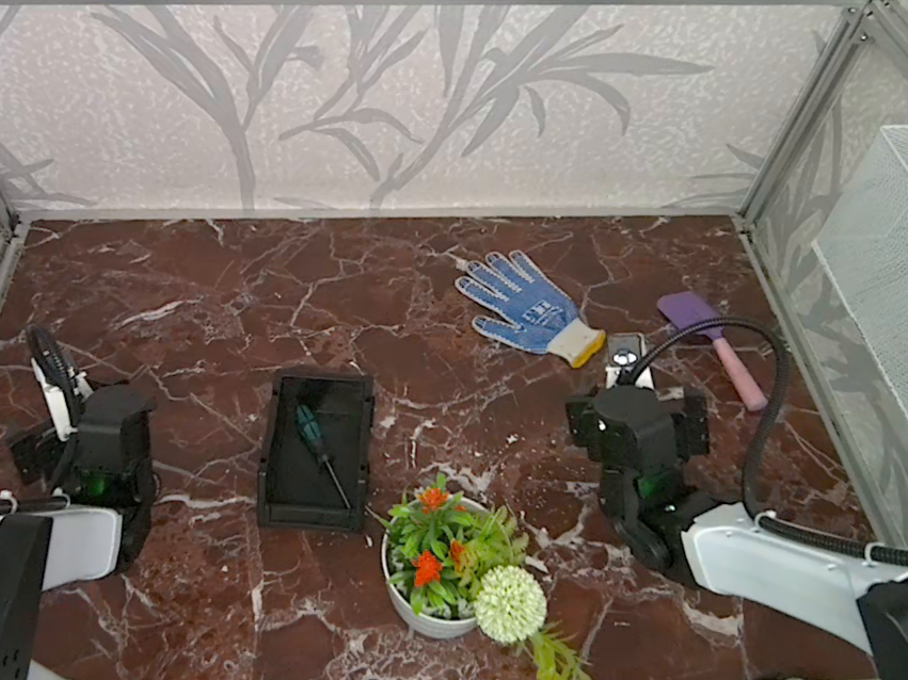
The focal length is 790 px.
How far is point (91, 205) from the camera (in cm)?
126.3
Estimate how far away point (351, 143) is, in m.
1.19
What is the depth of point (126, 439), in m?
0.73
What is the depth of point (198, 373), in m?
1.05
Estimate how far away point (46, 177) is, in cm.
121.8
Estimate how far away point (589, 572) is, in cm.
88.5
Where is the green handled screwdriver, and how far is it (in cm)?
(305, 420), 97.8 cm
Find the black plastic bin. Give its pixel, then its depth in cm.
(315, 467), 96.0 cm
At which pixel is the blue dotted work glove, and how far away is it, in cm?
(536, 319), 110.7 cm
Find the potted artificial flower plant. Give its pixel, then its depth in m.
(458, 563), 0.700 m
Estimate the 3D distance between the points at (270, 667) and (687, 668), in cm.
43.5
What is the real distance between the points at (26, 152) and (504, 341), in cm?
76.0
